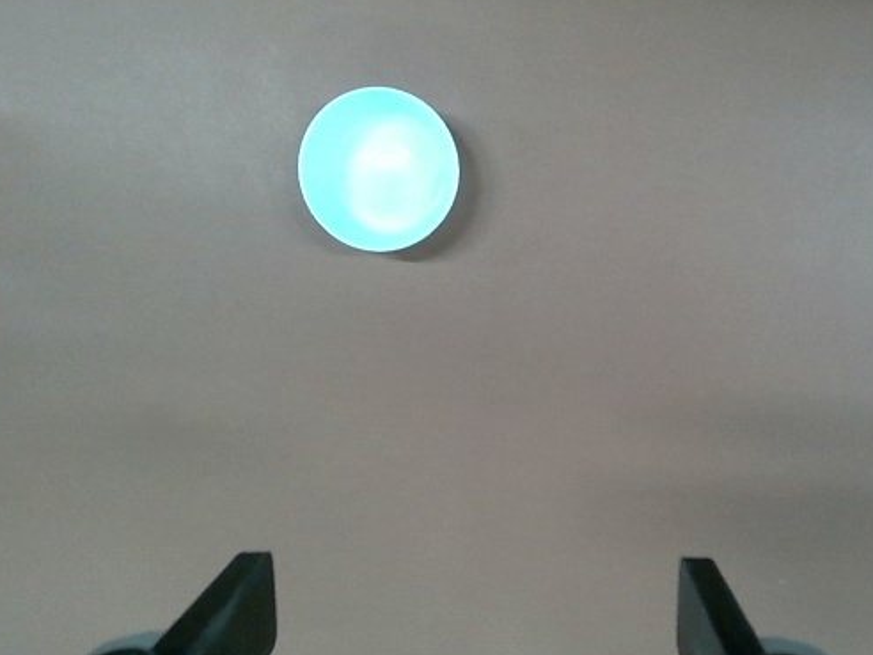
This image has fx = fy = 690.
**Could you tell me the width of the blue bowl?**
121 millimeters.

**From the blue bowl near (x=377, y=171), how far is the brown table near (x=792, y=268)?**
342 millimeters.

